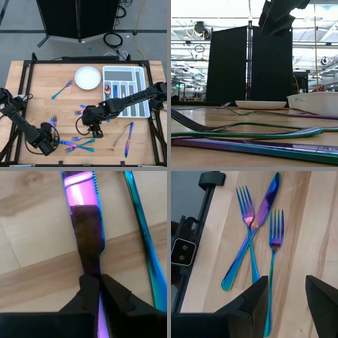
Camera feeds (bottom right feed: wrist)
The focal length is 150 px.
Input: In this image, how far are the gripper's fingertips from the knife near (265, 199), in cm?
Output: ~20.3 cm
